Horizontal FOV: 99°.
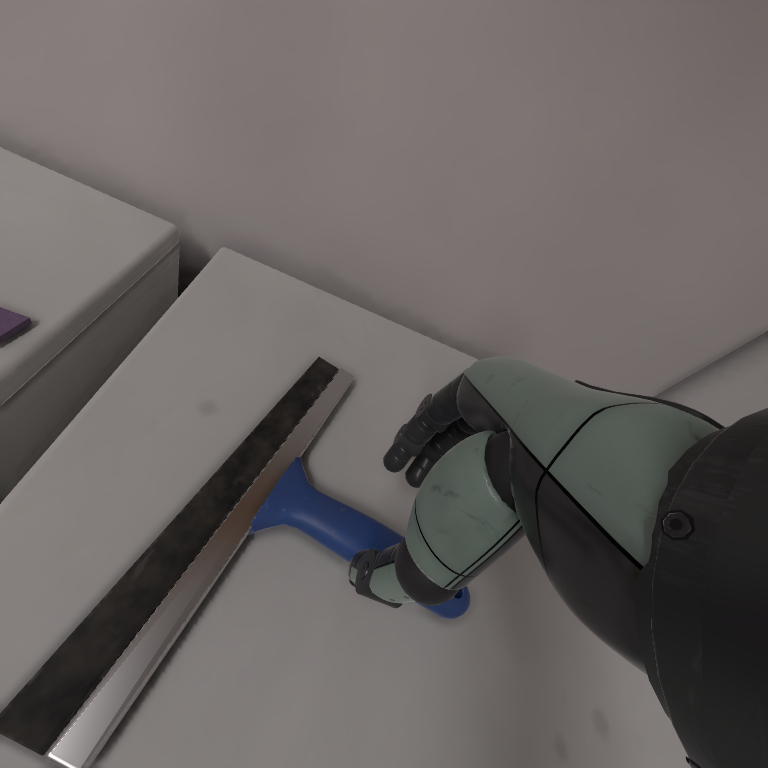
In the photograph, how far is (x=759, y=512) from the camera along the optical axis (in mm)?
34

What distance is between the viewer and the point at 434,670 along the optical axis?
19.8cm

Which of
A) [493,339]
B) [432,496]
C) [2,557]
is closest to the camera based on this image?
[432,496]

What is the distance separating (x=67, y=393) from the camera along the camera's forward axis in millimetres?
254

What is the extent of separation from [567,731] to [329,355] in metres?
0.323

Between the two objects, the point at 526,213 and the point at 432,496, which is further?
the point at 526,213

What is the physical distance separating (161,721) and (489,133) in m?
0.443

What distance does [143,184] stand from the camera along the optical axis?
340 millimetres

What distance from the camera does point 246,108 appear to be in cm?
29.1

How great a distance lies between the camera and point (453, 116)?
28.8 cm

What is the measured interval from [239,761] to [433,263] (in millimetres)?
410

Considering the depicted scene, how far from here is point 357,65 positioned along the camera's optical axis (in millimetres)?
268

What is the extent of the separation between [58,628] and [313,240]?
0.360m

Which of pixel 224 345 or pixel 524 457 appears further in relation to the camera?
pixel 224 345

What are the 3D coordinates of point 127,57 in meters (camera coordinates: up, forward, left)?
(0.269, 0.271, 0.211)

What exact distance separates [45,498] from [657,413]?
250 millimetres

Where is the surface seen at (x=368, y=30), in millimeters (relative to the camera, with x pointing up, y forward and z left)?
(272, 253, 12)

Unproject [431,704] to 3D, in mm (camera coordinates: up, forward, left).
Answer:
(-182, 187, -27)

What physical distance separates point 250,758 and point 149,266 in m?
0.355

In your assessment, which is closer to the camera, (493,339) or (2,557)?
(2,557)

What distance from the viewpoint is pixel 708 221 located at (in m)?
0.341

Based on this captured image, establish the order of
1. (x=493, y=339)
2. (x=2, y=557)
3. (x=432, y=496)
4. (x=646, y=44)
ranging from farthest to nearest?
(x=493, y=339)
(x=646, y=44)
(x=2, y=557)
(x=432, y=496)

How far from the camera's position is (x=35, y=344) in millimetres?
208
